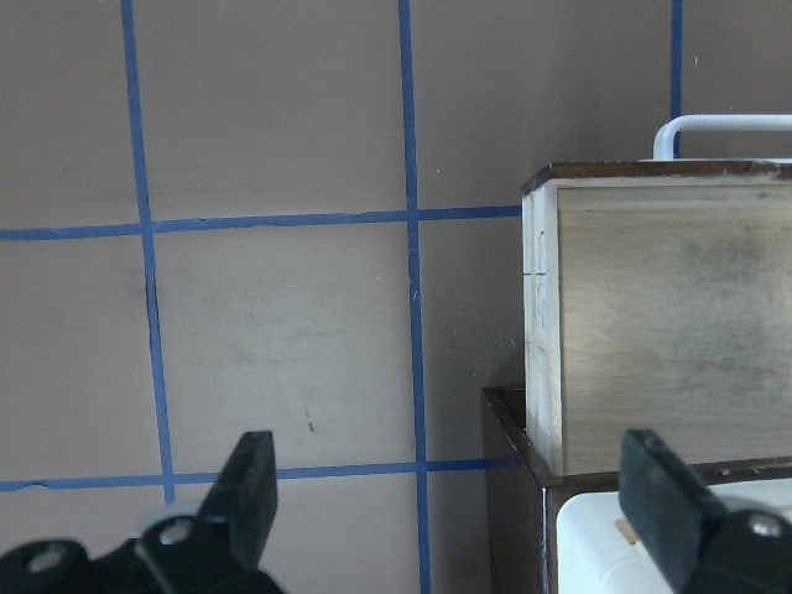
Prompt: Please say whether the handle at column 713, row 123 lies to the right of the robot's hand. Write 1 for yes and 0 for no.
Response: 1

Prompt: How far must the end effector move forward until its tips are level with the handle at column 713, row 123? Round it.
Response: 24 cm or so.

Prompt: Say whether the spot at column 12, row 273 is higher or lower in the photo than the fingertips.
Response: In the photo, the spot at column 12, row 273 appears higher than the fingertips.

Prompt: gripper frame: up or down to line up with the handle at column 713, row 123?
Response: It's up.

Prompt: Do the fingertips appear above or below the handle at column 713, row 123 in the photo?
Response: The fingertips appear below the handle at column 713, row 123 in the photo.

